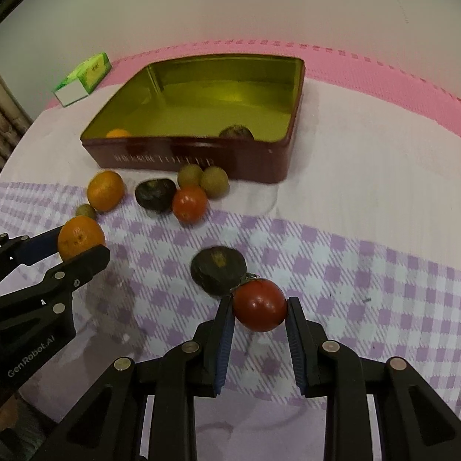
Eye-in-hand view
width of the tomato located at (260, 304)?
roughly 2.8 centimetres
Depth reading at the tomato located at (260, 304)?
It's 10.5 centimetres away.
